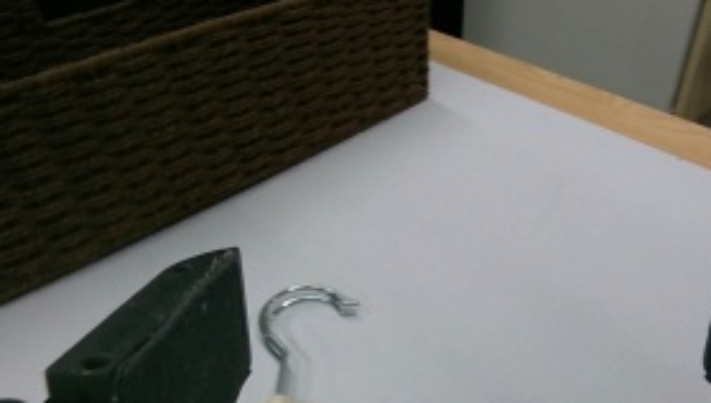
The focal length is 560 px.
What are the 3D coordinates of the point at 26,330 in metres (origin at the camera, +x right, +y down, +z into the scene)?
(-0.191, 0.076, 0.346)

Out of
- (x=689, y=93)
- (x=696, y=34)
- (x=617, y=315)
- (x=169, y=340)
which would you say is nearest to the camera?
(x=169, y=340)

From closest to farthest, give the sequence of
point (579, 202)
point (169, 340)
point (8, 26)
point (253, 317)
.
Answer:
point (169, 340), point (253, 317), point (579, 202), point (8, 26)

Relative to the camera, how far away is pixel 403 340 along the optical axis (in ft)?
0.99

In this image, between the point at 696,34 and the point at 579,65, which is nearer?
the point at 696,34

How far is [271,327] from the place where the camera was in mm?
324

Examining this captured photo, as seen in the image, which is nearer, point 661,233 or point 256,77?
point 661,233

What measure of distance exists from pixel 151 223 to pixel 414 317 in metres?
0.19

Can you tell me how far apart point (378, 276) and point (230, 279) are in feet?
0.84

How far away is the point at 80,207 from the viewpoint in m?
0.36

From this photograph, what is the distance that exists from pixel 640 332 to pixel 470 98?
11.31 inches

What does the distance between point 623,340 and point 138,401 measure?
10.99 inches

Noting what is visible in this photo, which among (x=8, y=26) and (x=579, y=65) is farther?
(x=579, y=65)

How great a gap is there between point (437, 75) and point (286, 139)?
19.9cm

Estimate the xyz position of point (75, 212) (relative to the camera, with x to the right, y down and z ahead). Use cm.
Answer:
(-16.9, 0.8, 36.2)

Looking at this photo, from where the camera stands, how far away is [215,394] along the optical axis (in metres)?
0.09

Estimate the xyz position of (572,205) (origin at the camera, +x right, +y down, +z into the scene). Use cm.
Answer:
(15.3, 0.3, 37.7)

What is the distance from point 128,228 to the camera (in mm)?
383

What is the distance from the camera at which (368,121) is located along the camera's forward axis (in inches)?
18.69

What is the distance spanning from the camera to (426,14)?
1.534ft

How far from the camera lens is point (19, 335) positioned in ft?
1.12

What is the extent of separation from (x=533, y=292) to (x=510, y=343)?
0.04m

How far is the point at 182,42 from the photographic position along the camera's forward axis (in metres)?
0.36
